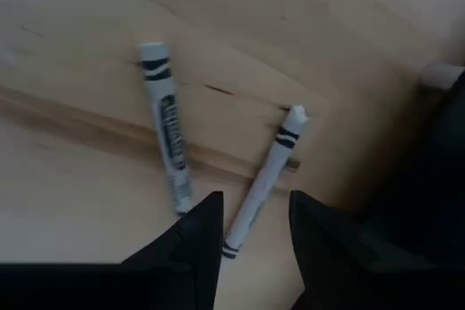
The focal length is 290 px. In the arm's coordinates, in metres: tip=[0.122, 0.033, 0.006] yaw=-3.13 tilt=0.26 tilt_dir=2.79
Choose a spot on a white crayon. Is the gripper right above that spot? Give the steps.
White crayon: at (159, 81)
Where the gripper would land: (245, 174)
Gap right in the picture ≈ -0.032 m
Gap up in the picture ≈ 0.041 m
Picture right, in the arm's axes = (cos(yaw), sin(yaw)) = (cos(-3.13), sin(-3.13)) = (-1.000, -0.012)
Picture up, in the arm's axes = (-sin(yaw), cos(yaw)) = (0.012, -1.000)
Move = gap right × picture right + gap up × picture up = -0.032 × (-1.000, -0.012) + 0.041 × (0.012, -1.000) = (0.032, -0.041) m
Goal = tip + move = (0.122, 0.033) + (0.032, -0.041) = (0.154, -0.008) m
Length of the move = √(0.032² + (-0.041)²) = 0.052 m
Lined up (within 0.02 m)? 0.052 ≥ 0.02, so no
